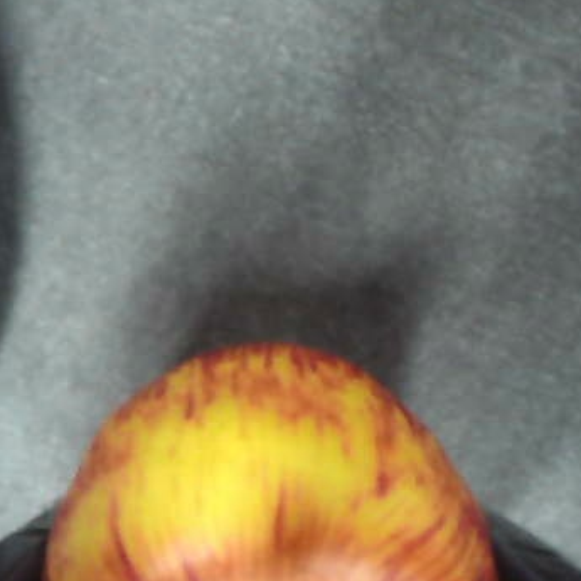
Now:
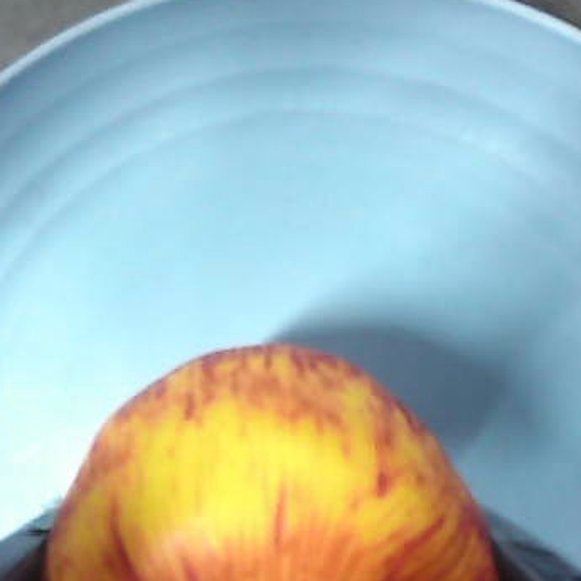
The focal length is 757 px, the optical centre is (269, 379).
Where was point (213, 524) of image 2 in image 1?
moved
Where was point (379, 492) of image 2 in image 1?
moved
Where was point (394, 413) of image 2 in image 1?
moved
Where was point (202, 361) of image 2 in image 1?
moved
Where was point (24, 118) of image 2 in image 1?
out of view
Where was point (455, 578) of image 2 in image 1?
moved
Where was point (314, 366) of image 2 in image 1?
moved
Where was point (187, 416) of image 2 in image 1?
moved
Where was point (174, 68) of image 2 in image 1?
out of view
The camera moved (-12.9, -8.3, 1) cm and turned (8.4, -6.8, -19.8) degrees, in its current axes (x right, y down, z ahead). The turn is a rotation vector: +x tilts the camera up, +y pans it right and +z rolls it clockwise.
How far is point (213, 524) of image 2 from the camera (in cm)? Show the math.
Match in image 1: it moved, so can't triangulate
Depth ≈ 8.7 cm
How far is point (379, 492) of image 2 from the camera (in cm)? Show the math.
Match in image 1: it moved, so can't triangulate
Depth ≈ 9.1 cm
